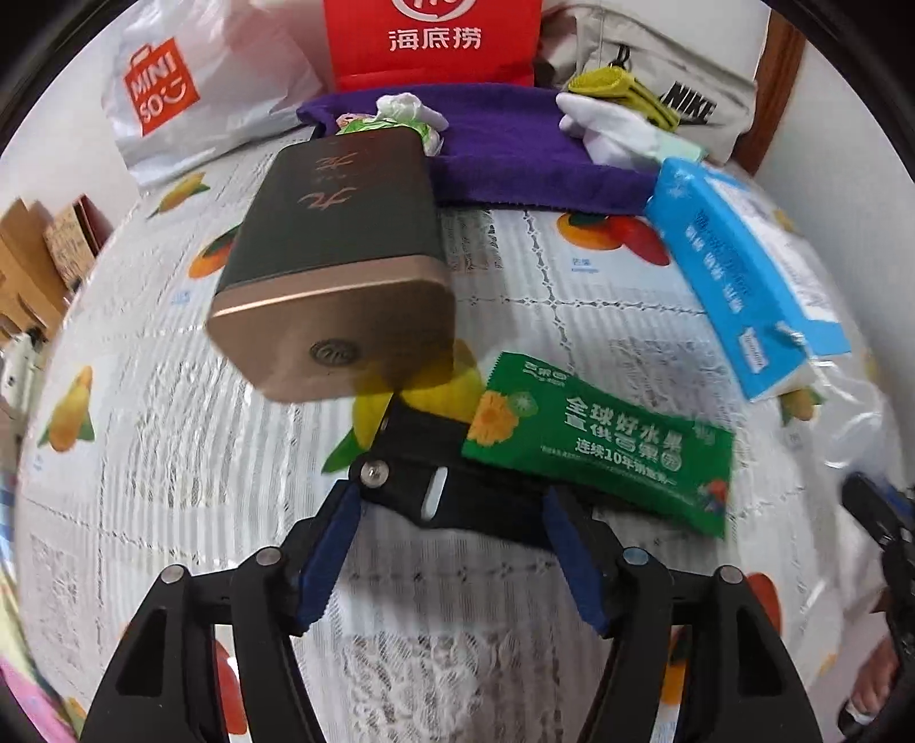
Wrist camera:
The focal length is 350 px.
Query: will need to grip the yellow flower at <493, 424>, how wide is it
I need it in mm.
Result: about 15 mm
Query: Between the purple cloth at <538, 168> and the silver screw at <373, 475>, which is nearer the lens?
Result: the silver screw
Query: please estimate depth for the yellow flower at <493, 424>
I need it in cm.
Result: about 12.4 cm
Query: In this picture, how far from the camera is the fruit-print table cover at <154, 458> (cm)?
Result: about 12.2 cm
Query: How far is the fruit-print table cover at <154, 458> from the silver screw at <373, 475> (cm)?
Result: about 11.5 cm
